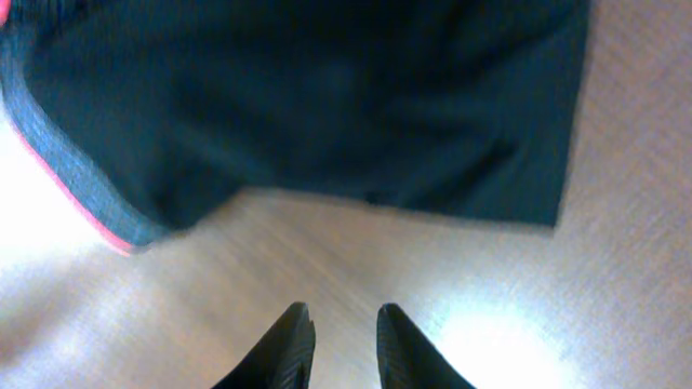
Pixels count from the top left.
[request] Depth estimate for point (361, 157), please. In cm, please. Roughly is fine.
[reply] 18 cm
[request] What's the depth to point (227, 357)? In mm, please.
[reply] 231 mm
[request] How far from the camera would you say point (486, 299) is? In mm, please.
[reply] 181 mm
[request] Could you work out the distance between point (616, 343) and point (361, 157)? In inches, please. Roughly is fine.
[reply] 6 in
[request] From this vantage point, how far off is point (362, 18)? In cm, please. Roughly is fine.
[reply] 16 cm
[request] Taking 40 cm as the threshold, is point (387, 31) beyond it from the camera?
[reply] No
